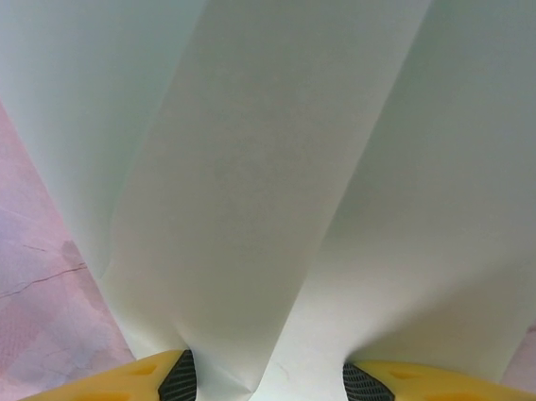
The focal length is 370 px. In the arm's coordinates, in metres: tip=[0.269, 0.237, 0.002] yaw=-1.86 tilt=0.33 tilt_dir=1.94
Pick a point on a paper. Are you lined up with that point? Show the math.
Paper: pixel (198, 188)
Spot straight below the gripper: (276, 367)
Error right in the image ≈ -0.009 m
Error up in the image ≈ 0.056 m
Image right, in the arm's axes = (cos(yaw), sin(yaw)) = (cos(-1.86), sin(-1.86)) = (-0.285, -0.958)
Image up, in the arm's axes = (-sin(yaw), cos(yaw)) = (0.958, -0.285)
Move = error right · image right + error up · image up = -0.009 · (-0.285, -0.958) + 0.056 · (0.958, -0.285) = (0.056, -0.007) m
Goal = tip + move = (0.269, 0.237) + (0.056, -0.007) = (0.325, 0.230) m
Distance to move = √(0.056² + (-0.007)²) = 0.056 m
Lined up (within 0.02 m)? 0.056 ≥ 0.02, so no
